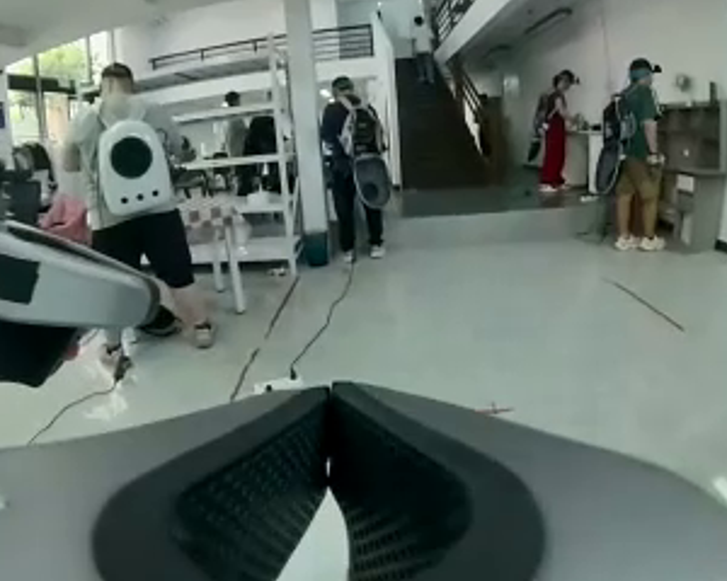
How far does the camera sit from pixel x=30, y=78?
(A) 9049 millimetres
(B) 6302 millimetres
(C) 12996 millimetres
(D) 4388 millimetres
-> D
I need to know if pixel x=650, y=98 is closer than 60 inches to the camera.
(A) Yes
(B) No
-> B
